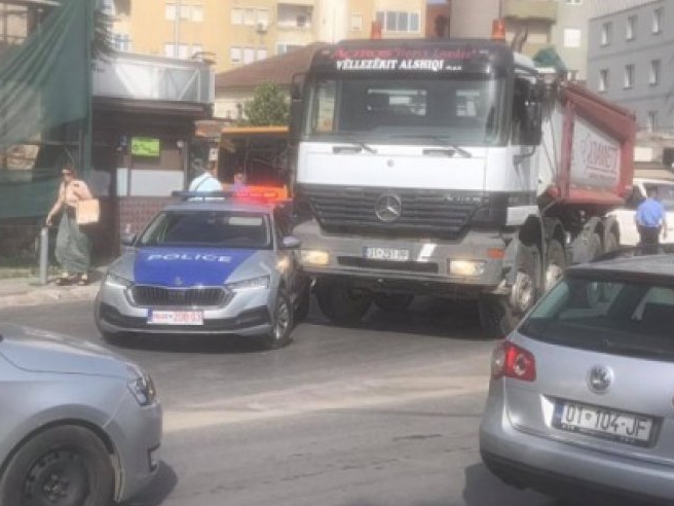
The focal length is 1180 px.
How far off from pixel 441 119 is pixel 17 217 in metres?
7.89

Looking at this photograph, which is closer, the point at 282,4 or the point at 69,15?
the point at 69,15

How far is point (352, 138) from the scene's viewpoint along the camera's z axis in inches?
518

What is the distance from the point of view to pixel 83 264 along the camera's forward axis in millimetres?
17219

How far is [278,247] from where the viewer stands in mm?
12777

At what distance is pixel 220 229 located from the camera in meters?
13.0

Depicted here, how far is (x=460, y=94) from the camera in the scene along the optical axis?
12811 mm

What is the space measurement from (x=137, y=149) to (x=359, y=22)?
5478 cm

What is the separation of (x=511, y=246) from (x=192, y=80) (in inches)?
474

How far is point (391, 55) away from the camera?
13248mm

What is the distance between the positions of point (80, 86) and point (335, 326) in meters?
7.03

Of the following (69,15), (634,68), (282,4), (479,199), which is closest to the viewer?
(479,199)

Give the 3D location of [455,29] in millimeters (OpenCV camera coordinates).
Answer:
(7912, -14898, 78447)

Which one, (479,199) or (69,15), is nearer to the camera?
(479,199)

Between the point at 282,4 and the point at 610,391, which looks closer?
the point at 610,391

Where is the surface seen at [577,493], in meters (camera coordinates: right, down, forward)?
(1.19, 1.19, 5.80)

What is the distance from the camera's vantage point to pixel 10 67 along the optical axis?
58.6ft

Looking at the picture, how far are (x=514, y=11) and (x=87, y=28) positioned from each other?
5557cm

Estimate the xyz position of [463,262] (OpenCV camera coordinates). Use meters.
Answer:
(1.37, 0.11, 12.69)

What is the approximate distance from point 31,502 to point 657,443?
9.96ft

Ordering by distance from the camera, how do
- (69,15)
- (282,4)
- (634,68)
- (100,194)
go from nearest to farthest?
1. (69,15)
2. (100,194)
3. (634,68)
4. (282,4)

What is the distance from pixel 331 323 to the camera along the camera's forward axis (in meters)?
14.8

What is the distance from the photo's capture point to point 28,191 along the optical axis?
1798 cm
